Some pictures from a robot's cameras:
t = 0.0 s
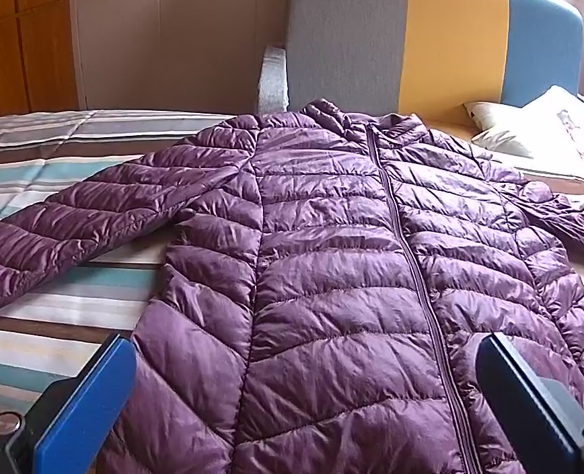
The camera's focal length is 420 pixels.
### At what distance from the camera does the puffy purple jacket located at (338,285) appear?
Depth: 0.332 m.

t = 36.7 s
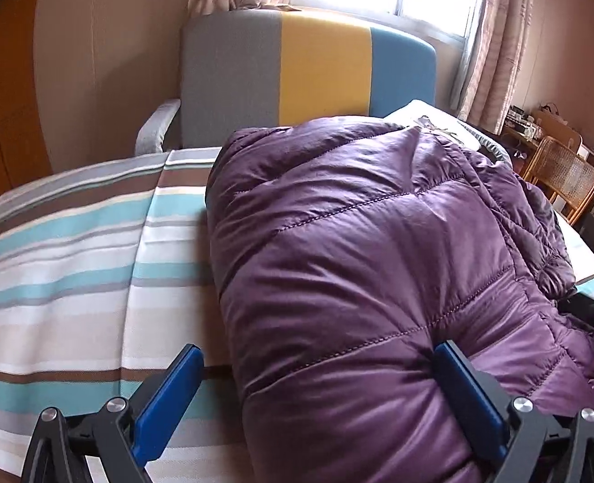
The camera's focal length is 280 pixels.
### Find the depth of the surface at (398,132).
The camera is 0.183 m from the surface at (398,132).

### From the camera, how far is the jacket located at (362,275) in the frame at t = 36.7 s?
The camera is 0.114 m from the jacket located at (362,275) in the frame at t = 36.7 s.

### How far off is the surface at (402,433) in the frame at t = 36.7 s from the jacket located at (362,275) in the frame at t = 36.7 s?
I get 0.065 m.

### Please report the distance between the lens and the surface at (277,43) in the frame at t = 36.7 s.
The camera is 0.875 m from the surface at (277,43) in the frame at t = 36.7 s.

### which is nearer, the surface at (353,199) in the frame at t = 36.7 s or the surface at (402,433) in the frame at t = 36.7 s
The surface at (402,433) in the frame at t = 36.7 s is nearer the lens.

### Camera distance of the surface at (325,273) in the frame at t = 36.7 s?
The surface at (325,273) in the frame at t = 36.7 s sits about 0.116 m away.

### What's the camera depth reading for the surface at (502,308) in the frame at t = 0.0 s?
Its depth is about 0.312 m.

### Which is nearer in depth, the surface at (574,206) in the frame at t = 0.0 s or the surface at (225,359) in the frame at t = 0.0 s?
the surface at (225,359) in the frame at t = 0.0 s

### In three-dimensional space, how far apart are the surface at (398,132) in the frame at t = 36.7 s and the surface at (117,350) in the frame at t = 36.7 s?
0.253 m or so.

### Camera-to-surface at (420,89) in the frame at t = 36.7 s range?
It's 1.103 m away.

